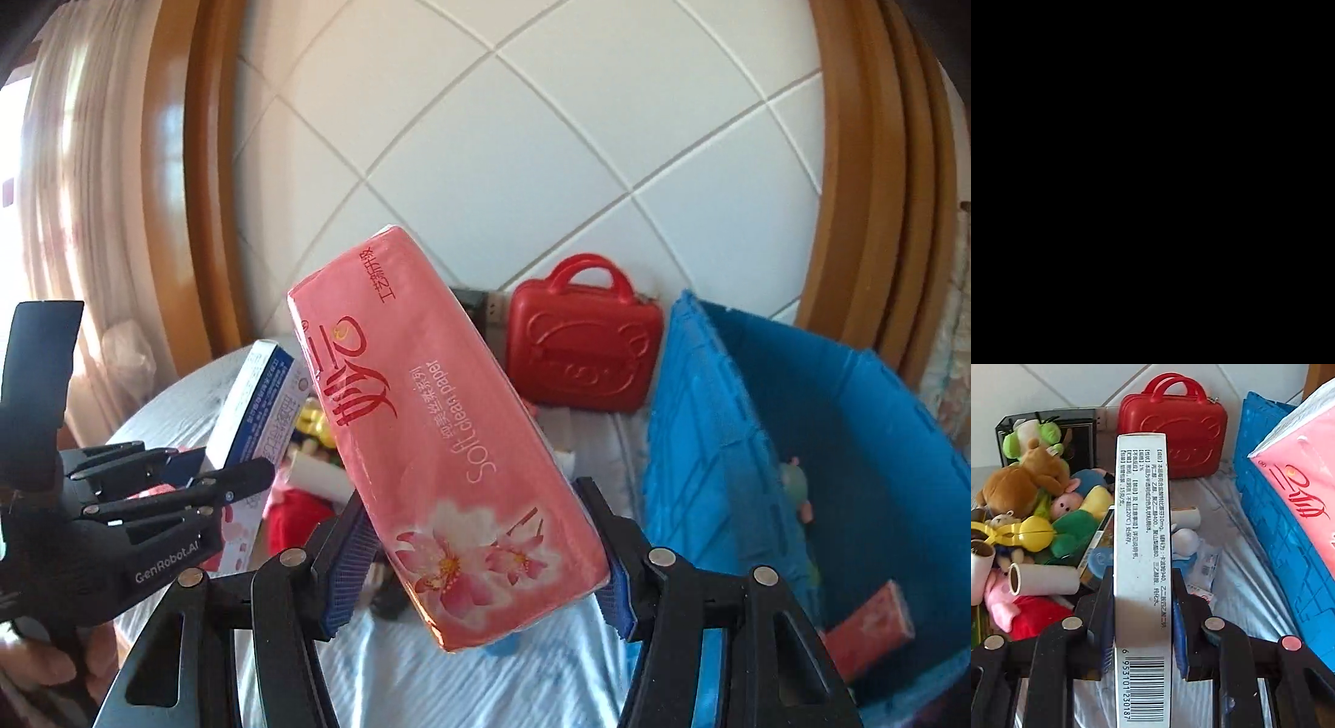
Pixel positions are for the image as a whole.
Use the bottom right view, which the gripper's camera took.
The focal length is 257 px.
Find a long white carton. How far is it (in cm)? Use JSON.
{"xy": [1142, 544], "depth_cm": 9.9}
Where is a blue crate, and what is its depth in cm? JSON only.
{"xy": [1308, 561], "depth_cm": 30.5}
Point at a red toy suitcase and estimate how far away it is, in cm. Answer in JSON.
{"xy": [1175, 428], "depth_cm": 61.8}
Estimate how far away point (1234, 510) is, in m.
0.634
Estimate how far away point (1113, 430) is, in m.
0.759
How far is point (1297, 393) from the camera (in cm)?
74.6
